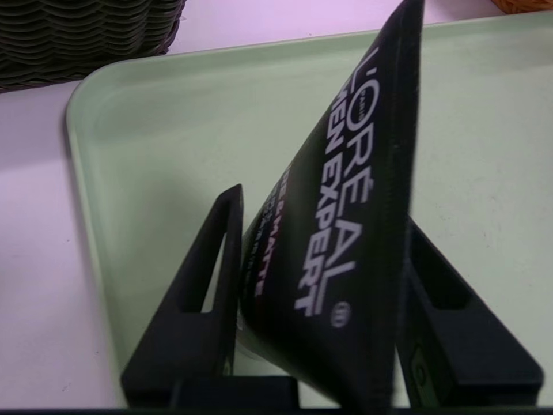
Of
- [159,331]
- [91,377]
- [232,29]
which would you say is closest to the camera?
[159,331]

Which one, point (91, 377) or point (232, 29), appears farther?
point (232, 29)

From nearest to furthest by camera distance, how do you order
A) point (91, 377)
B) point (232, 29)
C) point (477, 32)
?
point (91, 377) → point (232, 29) → point (477, 32)

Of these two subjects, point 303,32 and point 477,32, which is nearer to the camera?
point 303,32

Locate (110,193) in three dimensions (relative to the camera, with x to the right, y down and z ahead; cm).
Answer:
(-7.9, -0.7, 17.6)

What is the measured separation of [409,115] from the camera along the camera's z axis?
0.213 feet

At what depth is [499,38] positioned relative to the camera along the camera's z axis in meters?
0.279

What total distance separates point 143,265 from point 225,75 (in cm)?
12.1

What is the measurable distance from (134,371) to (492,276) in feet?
0.604

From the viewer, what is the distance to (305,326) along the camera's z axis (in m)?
0.076

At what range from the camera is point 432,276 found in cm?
10.2

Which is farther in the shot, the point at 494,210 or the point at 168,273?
the point at 494,210

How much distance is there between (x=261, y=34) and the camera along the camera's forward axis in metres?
0.243

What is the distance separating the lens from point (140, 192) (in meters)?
0.180

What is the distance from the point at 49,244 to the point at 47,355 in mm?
48

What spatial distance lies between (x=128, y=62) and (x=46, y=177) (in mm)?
73

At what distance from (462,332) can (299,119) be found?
15.6 cm

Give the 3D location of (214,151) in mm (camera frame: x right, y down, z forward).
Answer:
(-33, -30, 196)

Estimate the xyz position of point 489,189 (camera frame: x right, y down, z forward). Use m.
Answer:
(0.124, -0.010, 0.216)

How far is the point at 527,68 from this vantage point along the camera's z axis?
26.9cm

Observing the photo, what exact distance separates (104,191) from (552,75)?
0.312 metres

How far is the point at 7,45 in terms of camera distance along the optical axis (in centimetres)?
16.0

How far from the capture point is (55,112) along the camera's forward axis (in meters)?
0.192
